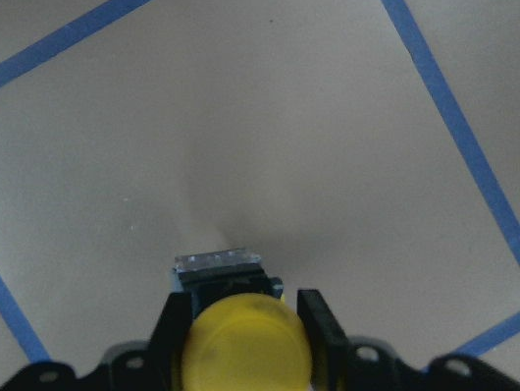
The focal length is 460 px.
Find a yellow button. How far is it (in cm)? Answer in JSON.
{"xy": [246, 342], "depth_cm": 13.2}
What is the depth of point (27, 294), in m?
0.229
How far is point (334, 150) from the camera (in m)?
0.229
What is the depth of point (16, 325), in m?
0.230
